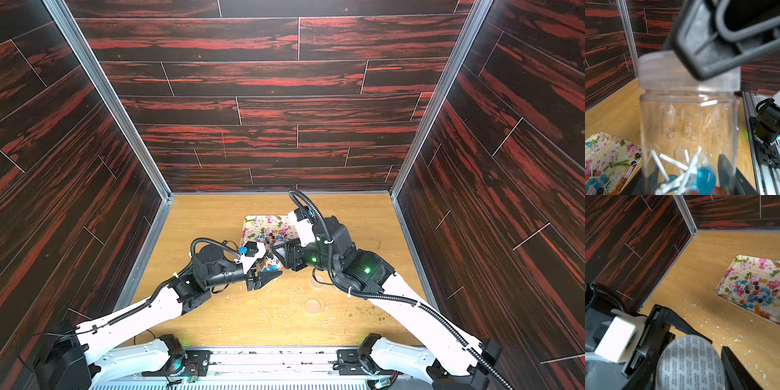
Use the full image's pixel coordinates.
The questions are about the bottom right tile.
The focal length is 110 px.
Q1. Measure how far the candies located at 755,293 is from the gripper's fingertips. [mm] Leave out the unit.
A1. 394

